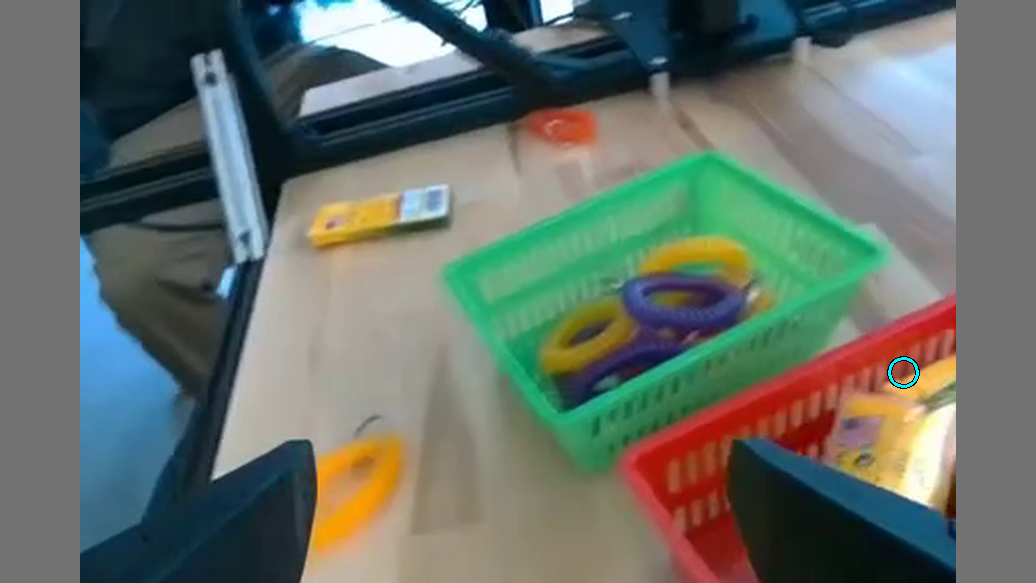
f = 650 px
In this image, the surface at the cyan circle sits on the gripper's right.
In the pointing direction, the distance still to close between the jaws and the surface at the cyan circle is 11.6 centimetres.
